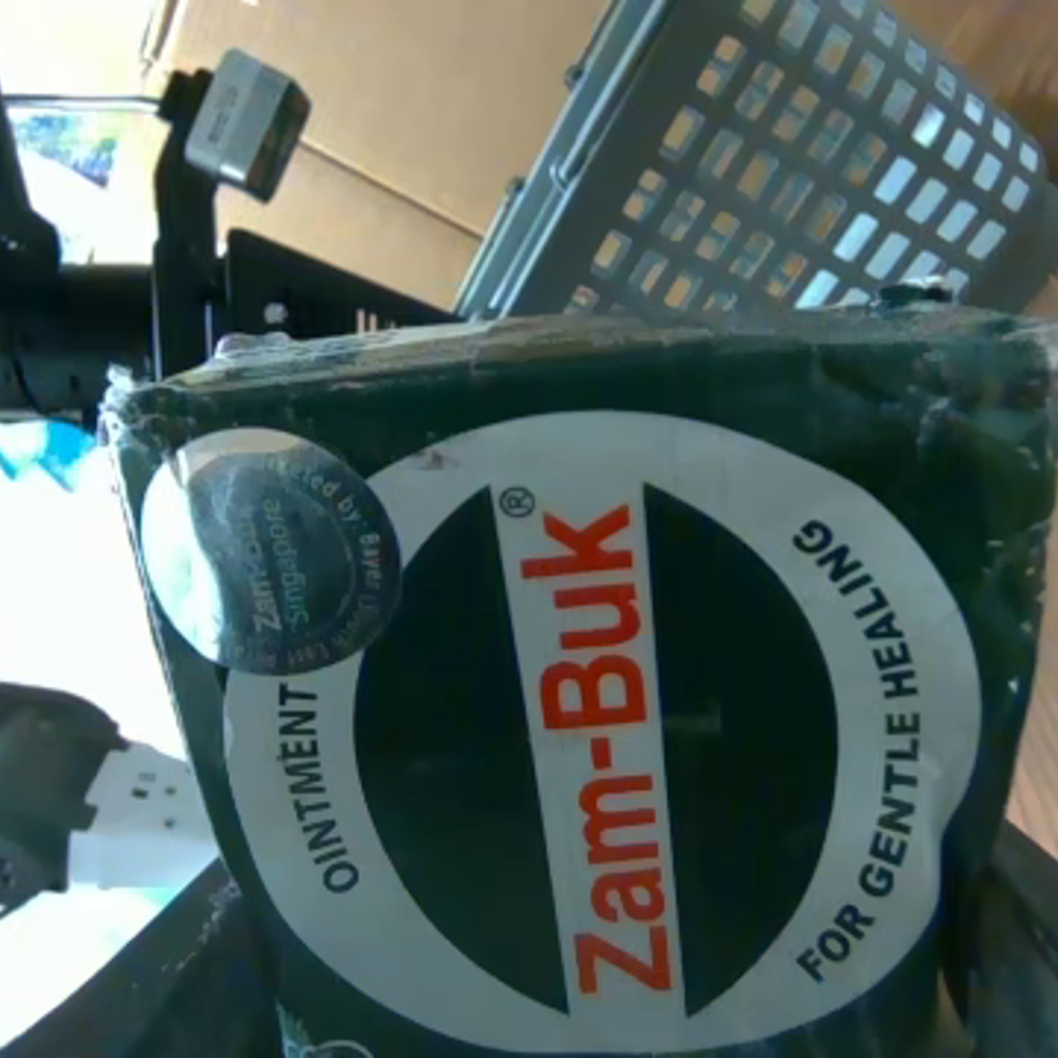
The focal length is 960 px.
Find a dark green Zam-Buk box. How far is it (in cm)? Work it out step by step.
Location: (595, 571)
Opposite edges: (170, 684), (1028, 679)
Apparent span = sqrt((1028 - 170)^2 + (684 - 679)^2) = 858 px
True span: about 6.4 cm
Depth = focal length * true span / apparent span = 960 * 6.4 / 858 = 7.2 cm
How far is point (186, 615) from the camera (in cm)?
6.9
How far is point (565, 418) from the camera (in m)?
0.064
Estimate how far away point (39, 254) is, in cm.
33.2
